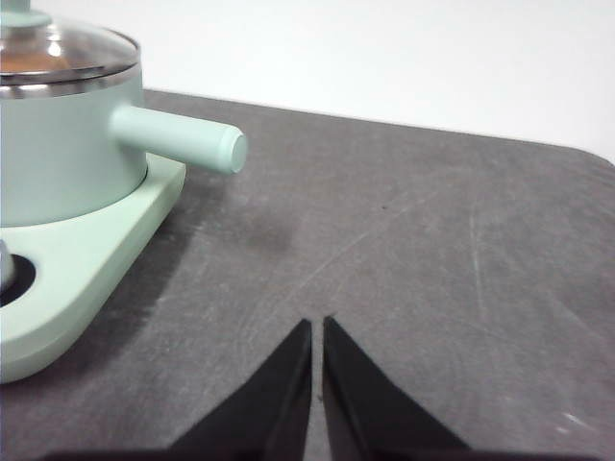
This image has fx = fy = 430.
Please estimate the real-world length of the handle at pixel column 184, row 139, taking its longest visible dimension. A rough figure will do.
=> I'd guess 0.09 meters.
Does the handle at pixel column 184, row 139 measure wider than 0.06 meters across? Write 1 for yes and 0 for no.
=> 0
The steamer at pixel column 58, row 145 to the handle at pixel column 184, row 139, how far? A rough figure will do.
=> Approximately 0.07 meters.
